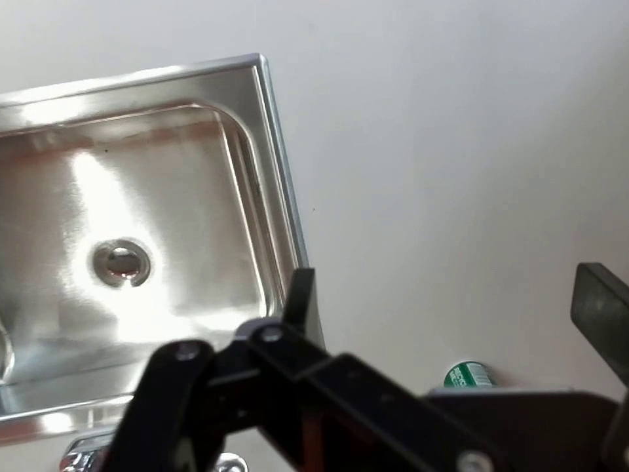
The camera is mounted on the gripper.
A string stretched from the point at (169, 318) to the point at (101, 220) would measure 14.7 centimetres.
As far as I can tell, the point at (513, 81) is 44.2 centimetres from the camera.
When the point at (540, 120) and the point at (169, 318) are compared by distance to the camera, the closer is the point at (540, 120).
